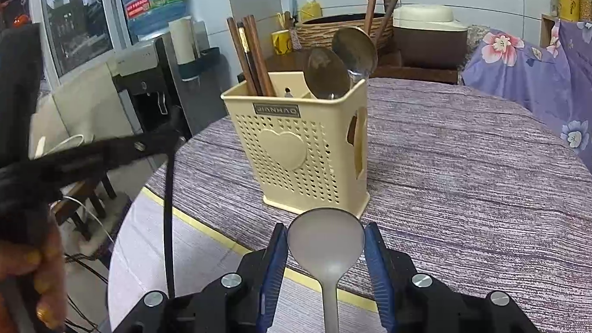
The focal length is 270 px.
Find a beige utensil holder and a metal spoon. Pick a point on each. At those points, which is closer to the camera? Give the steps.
Beige utensil holder: pixel (304, 146), depth ≈ 24.6 cm
Metal spoon: pixel (326, 75), depth ≈ 21.1 cm
Comparison: 21.1 < 24.6
Answer: metal spoon
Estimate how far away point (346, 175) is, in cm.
25.2
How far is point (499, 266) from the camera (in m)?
0.213
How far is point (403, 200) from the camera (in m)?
0.314
